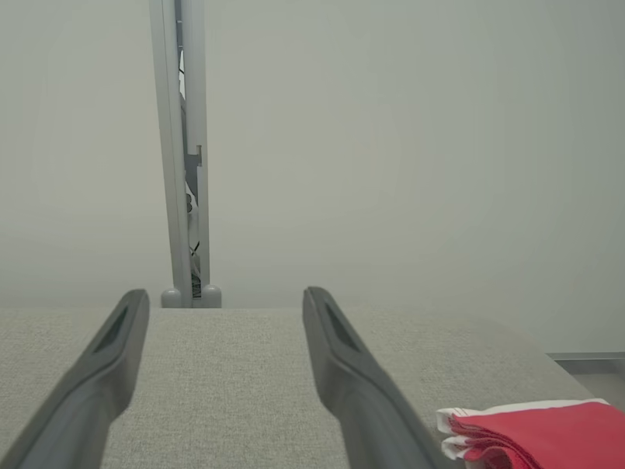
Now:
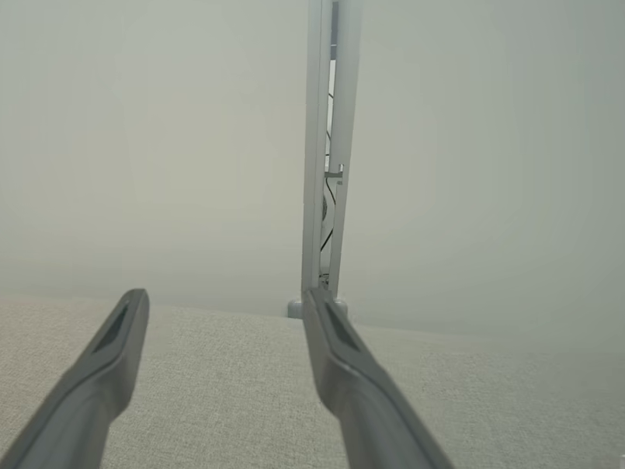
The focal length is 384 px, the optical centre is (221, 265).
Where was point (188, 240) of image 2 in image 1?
[43, 232]
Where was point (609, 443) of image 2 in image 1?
[431, 398]
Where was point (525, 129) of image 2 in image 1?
[364, 108]
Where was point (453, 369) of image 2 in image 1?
[294, 342]
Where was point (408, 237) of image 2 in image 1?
[271, 217]
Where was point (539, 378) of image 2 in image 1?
[374, 342]
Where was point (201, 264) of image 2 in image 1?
[61, 259]
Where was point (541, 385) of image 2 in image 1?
[375, 348]
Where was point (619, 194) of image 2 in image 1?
[448, 168]
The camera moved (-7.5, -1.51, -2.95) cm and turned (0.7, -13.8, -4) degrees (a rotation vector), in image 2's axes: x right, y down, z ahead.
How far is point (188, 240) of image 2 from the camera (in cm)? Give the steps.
Same point in image 1: (43, 232)
Lens distortion: small
Without the rotation = (43, 232) rotated by (-0.7, 13.8, 4) degrees = (148, 231)
Disparity in x = 148 − 188 = -40 px
Pixels from centre = 148 − 221 = -73 px
Depth = (focal length × move right − pixels from centre × move ahead) / disparity = (384 × (-7.5) − (-73) × (-2.95)) / (-40) = (-2880 − 215.35) / (-40) = -3095.35 / (-40) = 77.4 cm
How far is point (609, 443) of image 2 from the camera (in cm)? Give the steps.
Same point in image 1: (431, 398)
Lens distortion: too large to triangulate
Estimated depth ≈ 27.9 cm
